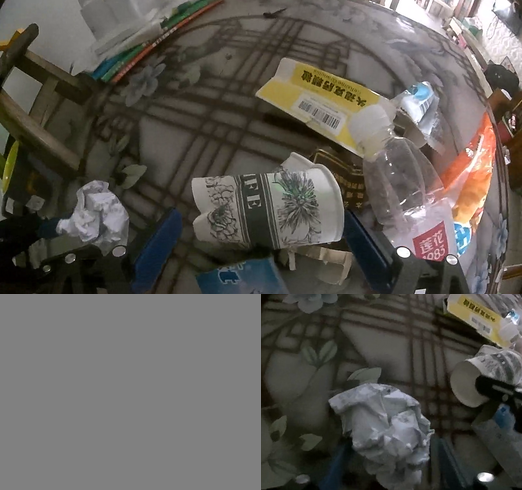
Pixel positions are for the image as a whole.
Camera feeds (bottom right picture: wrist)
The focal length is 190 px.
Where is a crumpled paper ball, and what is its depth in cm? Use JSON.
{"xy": [387, 433], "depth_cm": 11.1}
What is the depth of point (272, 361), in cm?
14.9
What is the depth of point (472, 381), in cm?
18.9
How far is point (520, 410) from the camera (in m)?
0.108
